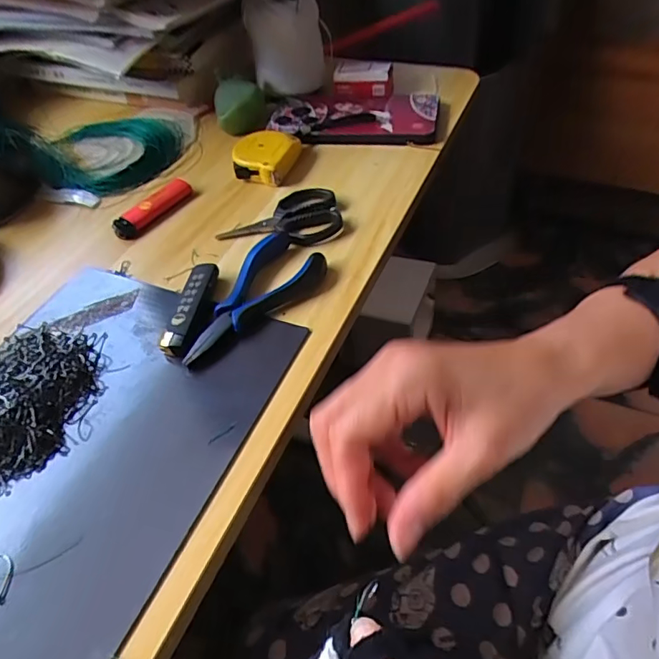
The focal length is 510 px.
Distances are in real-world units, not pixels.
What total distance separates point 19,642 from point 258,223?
30.1cm

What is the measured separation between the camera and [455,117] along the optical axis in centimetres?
51.4

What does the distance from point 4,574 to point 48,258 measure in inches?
10.01

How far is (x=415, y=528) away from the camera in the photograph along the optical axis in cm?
22.8

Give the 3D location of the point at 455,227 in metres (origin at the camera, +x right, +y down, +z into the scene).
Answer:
(0.357, -0.290, 1.441)

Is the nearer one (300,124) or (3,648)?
(3,648)

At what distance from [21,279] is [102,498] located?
0.726 feet

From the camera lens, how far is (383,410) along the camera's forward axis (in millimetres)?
233

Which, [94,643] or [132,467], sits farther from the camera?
[132,467]

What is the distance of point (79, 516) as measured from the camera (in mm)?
270

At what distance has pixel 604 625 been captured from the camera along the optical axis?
33.9cm

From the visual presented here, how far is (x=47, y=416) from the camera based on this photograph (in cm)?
29.8

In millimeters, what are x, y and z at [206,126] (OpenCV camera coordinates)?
(-129, -213, 531)

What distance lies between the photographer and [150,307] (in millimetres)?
363

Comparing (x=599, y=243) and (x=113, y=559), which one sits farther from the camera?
(x=599, y=243)

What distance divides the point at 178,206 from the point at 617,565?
0.45 meters

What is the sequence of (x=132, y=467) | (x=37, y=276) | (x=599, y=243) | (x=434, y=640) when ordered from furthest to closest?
1. (x=599, y=243)
2. (x=434, y=640)
3. (x=37, y=276)
4. (x=132, y=467)

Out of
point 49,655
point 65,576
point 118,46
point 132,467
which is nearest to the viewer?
point 49,655

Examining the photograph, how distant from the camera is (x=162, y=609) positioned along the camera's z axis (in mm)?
235

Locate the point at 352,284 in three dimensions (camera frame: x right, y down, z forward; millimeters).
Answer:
(16, -33, 364)

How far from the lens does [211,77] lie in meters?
0.53

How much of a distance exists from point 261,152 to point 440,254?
111.7 centimetres

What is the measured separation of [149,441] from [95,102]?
1.652 feet
